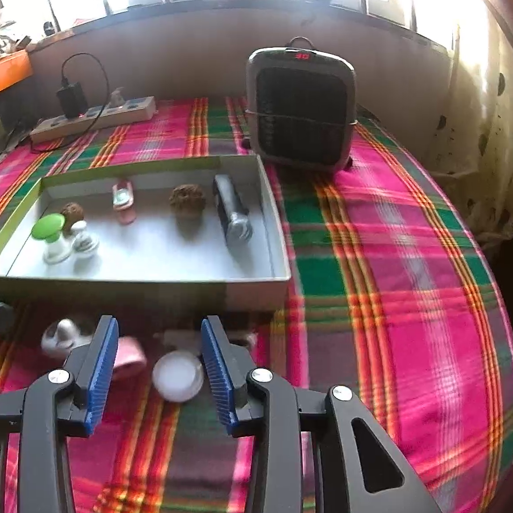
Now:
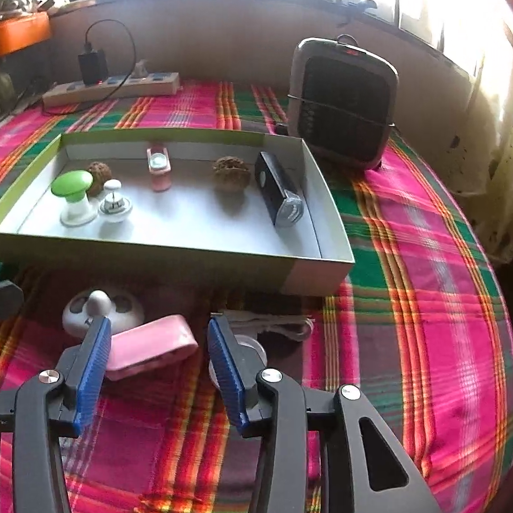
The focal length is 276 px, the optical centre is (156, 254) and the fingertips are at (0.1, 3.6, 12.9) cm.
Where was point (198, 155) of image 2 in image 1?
[161, 184]
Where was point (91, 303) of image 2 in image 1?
[60, 330]
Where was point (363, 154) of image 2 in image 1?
[327, 158]
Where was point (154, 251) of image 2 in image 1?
[115, 284]
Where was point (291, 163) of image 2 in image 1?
[251, 179]
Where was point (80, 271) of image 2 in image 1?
[57, 303]
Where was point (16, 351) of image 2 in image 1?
[10, 370]
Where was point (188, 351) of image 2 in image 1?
[139, 365]
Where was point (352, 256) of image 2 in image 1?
[290, 272]
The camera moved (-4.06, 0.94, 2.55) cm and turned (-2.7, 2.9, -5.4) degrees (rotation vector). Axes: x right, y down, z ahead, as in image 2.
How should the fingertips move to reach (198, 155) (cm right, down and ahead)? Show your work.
In image 1: (161, 184)
Lens distortion: small
Corrected for the turn = (161, 184) rotated by (2.7, -2.9, 5.4) degrees = (154, 170)
Shift in x = 154 - 198 = -44 px
Pixels from centre = 154 - 156 = -2 px
Depth = (focal length * move right - pixels from centre * move ahead) / shift = (276 * (-4.06) - (-2) * 2.55) / (-44) = (-1120.56 - (-5.1)) / (-44) = -1115.46 / (-44) = 25.4 cm
Right of the camera: about 4.0 cm
Down from the camera: about -9.6 cm
Offset = (right, down, depth) - fingertips = (4.0, -9.6, 25.4) - (0.1, 3.6, 12.9) = (3.9, -13.2, 12.5) cm
Between the fingers? no
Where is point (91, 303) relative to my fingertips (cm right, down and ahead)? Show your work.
In image 1: (60, 330)
Lens distortion: too large to triangulate
Estimated depth: about 13.6 cm
Right of the camera = (x - centre x) * depth / focal length = (91 - 156) * 13.6 / 276 = -3.2 cm
Down from the camera = (y - centre y) * depth / focal length = (303 - 254) * 13.6 / 276 = 2.4 cm
Offset = (right, down, depth) - fingertips = (-3.2, 2.4, 13.6) - (0.1, 3.6, 12.9) = (-3.3, -1.2, 0.7) cm
Between the fingers? maybe
